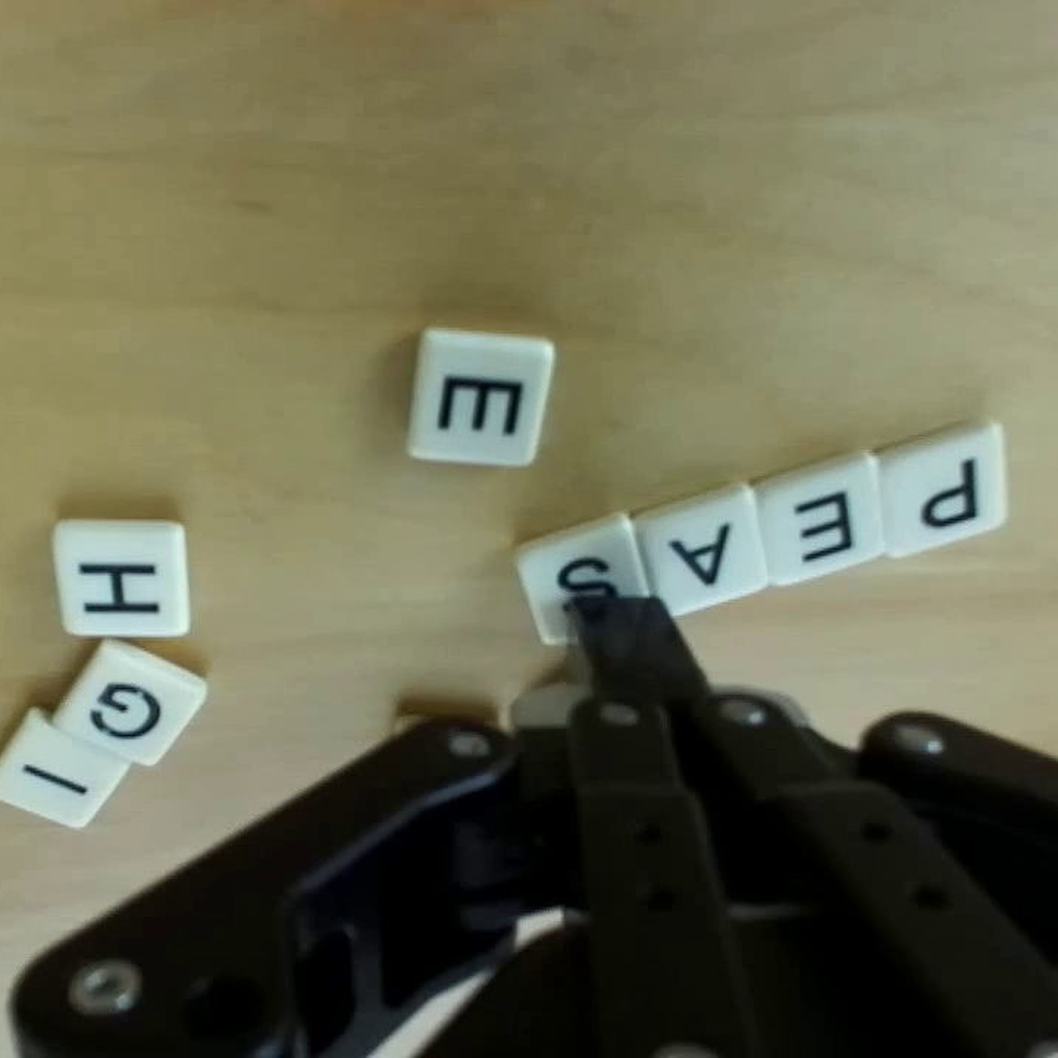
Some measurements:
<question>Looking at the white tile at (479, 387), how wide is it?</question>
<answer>roughly 1.9 cm</answer>
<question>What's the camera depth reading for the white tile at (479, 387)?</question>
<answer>That's 15.0 cm.</answer>
